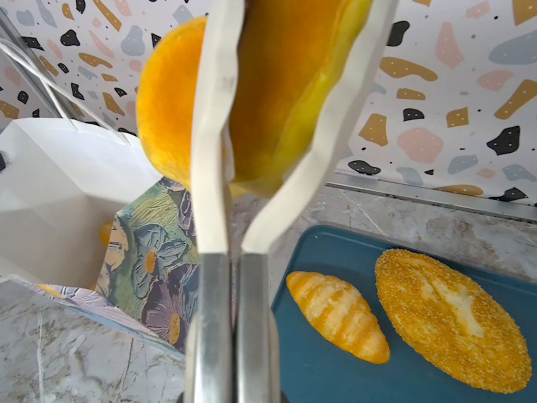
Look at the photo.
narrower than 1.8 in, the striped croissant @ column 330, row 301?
no
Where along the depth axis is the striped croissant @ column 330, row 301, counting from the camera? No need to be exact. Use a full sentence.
In camera coordinates, the striped croissant @ column 330, row 301 has a depth of 37 cm.
